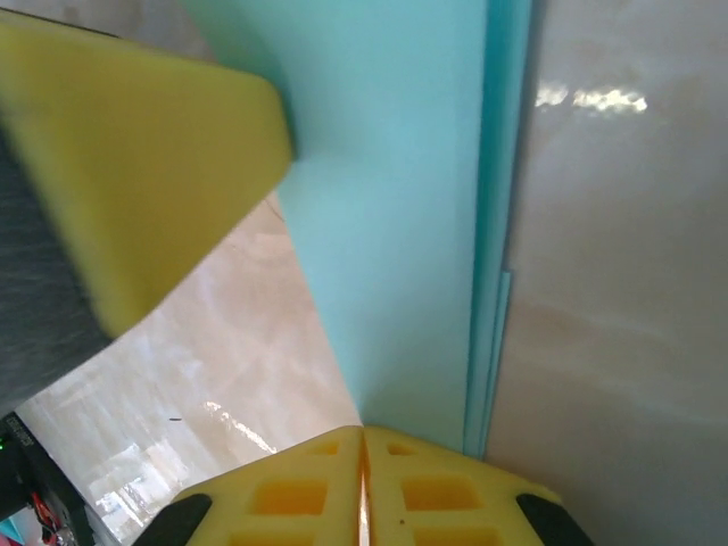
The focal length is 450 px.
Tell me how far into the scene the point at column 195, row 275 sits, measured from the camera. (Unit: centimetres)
11.6 cm
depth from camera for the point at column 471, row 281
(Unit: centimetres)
6.7 cm
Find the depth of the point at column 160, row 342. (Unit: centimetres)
14.1 cm
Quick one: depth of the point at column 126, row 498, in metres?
0.232 m
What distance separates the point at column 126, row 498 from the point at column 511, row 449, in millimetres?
235 mm
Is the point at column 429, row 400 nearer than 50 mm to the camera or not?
no
